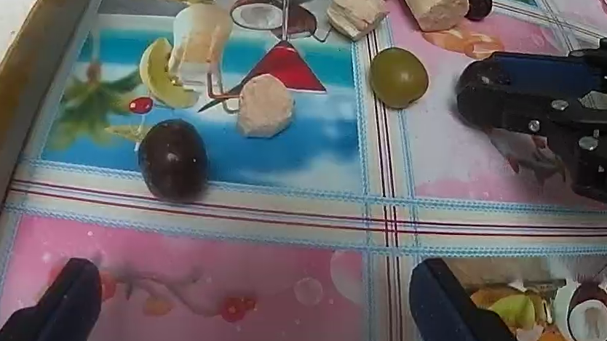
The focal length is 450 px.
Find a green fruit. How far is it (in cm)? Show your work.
Location: (399, 78)
Endpoints: (375, 55), (418, 98)
Span in pixels = sqrt((418 - 375)^2 + (98 - 55)^2) = 61 px
Real span ≈ 2.5 cm
Depth = focal length * real span / span in pixels = 450 * 2.5 / 61 = 18.4 cm
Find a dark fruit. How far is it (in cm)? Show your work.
Location: (173, 161)
Endpoints: (164, 120), (180, 201)
Span in pixels = sqrt((180 - 164)^2 + (201 - 120)^2) = 83 px
Real span ≈ 2.7 cm
Depth = focal length * real span / span in pixels = 450 * 2.7 / 83 = 14.6 cm
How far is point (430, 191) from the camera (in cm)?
16.6
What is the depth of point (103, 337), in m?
0.125
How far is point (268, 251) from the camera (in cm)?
14.7
